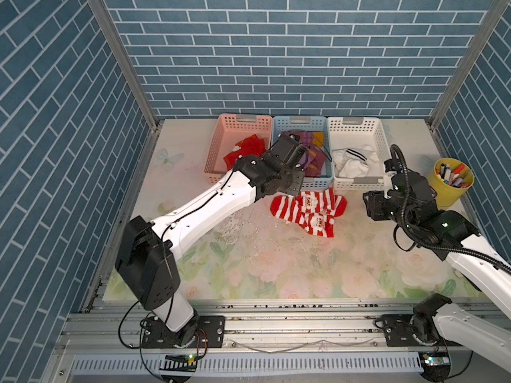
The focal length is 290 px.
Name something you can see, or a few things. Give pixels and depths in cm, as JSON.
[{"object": "white sock black stripes", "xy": [355, 164], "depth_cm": 100.5}, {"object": "white sock front", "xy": [364, 153], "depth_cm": 107.3}, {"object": "yellow pen cup", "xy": [451, 178], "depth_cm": 92.4}]
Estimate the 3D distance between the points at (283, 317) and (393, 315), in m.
0.290
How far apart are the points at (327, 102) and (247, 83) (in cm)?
32.9
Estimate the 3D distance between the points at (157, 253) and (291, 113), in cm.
89.2
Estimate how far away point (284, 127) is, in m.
1.166
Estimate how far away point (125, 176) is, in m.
1.067
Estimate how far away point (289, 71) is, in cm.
107.9
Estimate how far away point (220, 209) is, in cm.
49.8
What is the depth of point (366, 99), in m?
1.181
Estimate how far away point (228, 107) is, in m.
1.217
